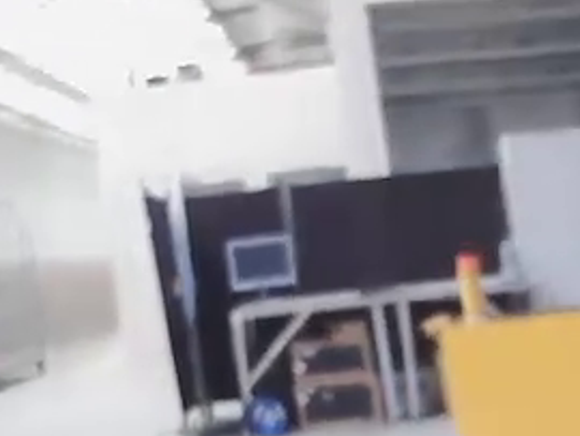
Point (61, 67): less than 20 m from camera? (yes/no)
Yes

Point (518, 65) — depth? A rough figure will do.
Approximately 7.3 m.

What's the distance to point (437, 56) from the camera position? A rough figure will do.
7.5 m or so.

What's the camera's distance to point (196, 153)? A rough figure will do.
The depth is 8.4 m.

